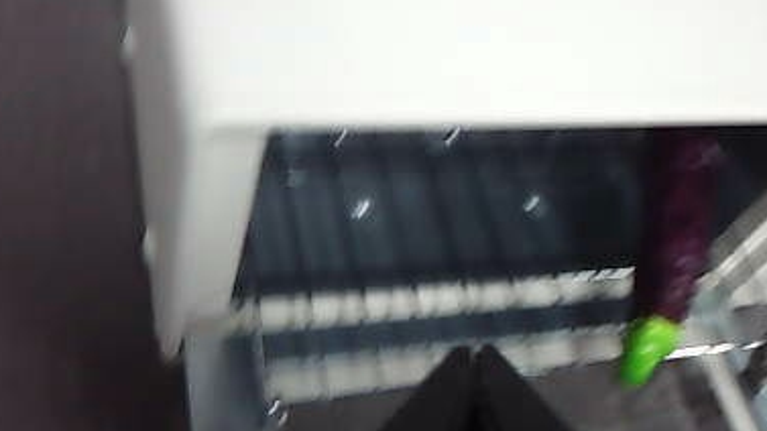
(1) what's the side-to-side gap from the fingers to the green cap
Solution: Right 7.6 cm
(2) Tell me how far into the scene the green cap sits, measured from the camera.
Solution: Approximately 39.6 cm
